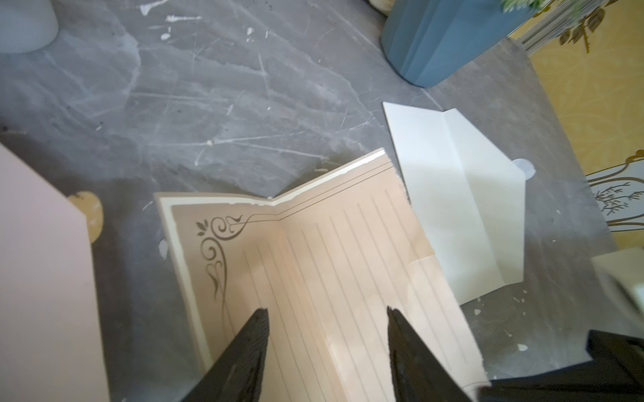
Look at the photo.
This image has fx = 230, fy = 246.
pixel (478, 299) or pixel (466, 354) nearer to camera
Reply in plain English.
Pixel (466, 354) is closer.
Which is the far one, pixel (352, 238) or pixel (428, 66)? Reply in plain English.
The more distant is pixel (428, 66).
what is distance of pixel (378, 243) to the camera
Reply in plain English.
About 0.159 m from the camera.
